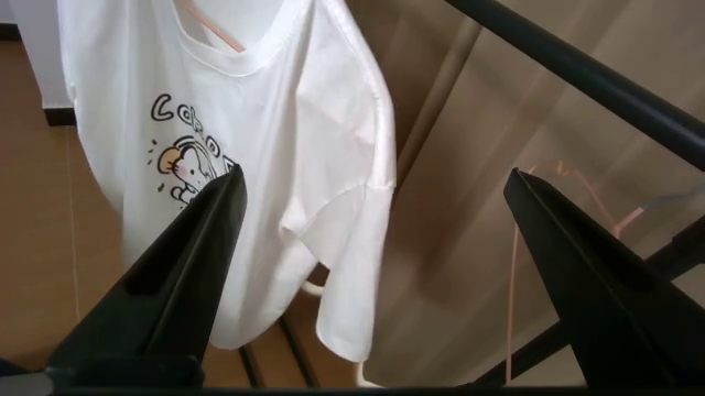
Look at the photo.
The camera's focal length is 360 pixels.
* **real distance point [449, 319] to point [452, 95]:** 20.3 inches.
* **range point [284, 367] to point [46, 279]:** 29.8 inches.
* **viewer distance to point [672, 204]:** 17.2 inches.
